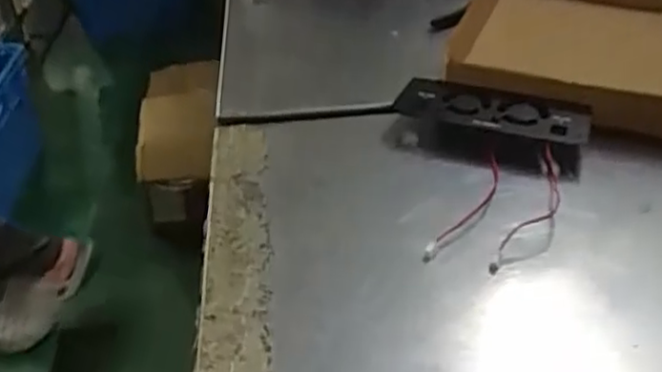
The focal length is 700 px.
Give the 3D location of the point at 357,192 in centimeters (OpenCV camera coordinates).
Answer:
(1.8, 0.4, 49.2)

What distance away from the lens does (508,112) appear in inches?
20.26

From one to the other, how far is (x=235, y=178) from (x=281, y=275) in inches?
4.05

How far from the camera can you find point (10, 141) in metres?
1.806

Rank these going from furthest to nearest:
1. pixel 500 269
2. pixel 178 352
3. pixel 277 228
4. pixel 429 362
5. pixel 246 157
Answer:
pixel 178 352 > pixel 246 157 > pixel 277 228 > pixel 500 269 > pixel 429 362

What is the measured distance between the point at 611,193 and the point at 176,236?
1.336 metres

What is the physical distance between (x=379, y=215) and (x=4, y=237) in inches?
38.86

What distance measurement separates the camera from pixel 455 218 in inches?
17.95

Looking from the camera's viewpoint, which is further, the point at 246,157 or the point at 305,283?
the point at 246,157

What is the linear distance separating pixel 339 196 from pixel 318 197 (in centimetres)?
1.5

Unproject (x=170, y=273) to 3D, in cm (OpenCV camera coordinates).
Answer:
(-38.9, 21.1, 169.3)

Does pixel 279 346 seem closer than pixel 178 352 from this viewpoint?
Yes

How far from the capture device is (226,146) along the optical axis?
1.761 feet

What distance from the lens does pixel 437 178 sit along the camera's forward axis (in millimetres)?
496

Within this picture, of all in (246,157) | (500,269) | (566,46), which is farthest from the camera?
(566,46)

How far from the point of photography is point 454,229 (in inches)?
17.58

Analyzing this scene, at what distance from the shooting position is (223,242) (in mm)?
448

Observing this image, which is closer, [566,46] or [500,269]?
[500,269]

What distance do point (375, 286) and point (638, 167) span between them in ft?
0.711

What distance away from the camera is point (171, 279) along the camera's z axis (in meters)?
1.695

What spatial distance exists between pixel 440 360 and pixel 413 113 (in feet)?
0.766

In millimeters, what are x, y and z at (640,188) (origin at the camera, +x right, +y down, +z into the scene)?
(208, 2, 471)

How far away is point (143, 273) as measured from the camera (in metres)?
1.719
